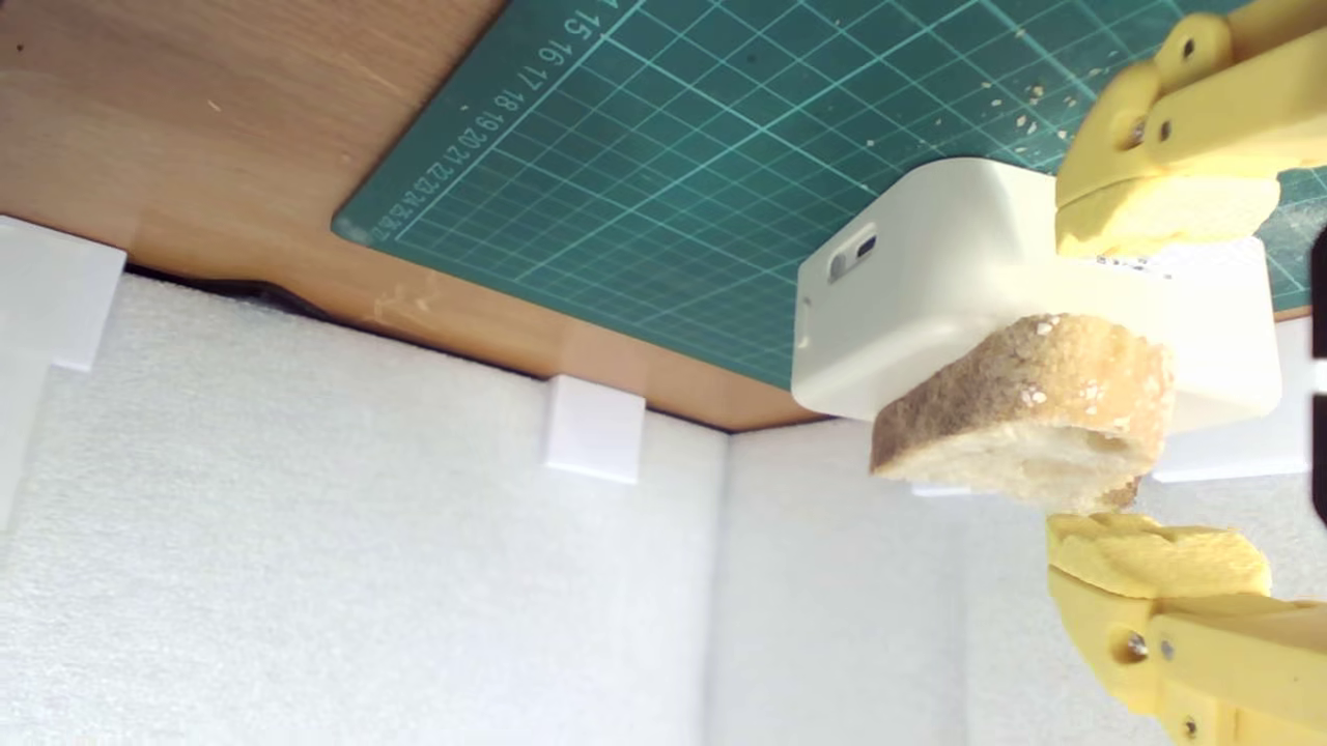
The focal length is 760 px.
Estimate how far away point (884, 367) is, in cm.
25.6
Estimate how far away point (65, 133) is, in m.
0.297
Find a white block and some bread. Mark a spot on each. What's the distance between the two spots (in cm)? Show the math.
White block: pixel (596, 412), depth ~ 52.9 cm
Bread: pixel (997, 426), depth ~ 21.8 cm
Gap across the image ~ 13.3 cm
Depth gap = 52.9 - 21.8 = 31.1 cm
Straight-line distance = sqrt(gap across the image**2 + depth gap**2) = sqrt(13.3**2 + 31.1**2) = 33.8 cm
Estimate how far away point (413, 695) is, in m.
0.444
